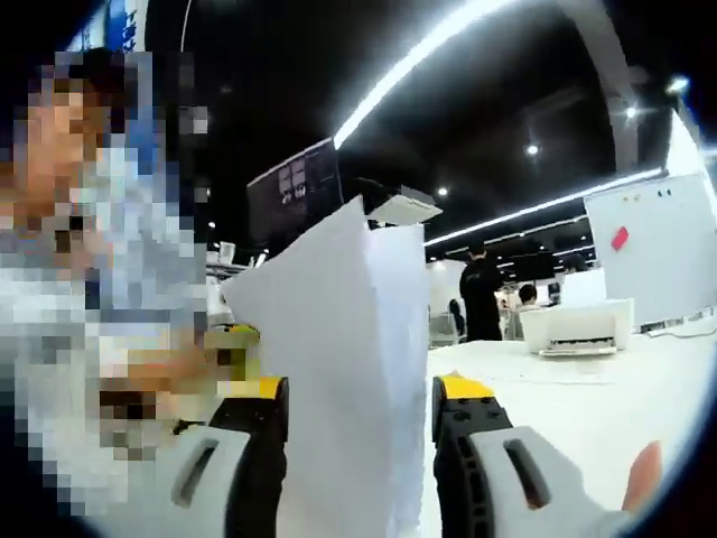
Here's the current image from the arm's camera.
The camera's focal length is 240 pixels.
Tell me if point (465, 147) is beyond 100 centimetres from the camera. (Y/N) Y
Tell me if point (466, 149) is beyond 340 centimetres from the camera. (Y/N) N
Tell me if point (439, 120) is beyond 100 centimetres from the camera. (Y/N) Y
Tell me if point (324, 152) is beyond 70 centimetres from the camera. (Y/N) Y
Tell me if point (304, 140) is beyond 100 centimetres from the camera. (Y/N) Y
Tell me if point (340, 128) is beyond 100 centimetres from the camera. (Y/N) Y
